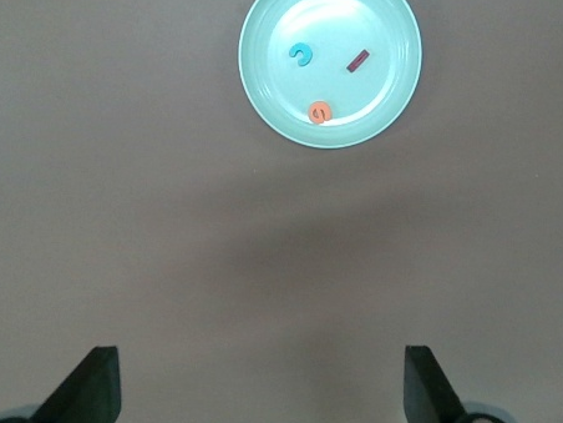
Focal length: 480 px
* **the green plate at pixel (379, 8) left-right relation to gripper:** Right.
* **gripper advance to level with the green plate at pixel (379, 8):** 14.9 in.
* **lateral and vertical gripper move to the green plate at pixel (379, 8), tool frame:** Right: 4.0 in; up: 8.2 in.
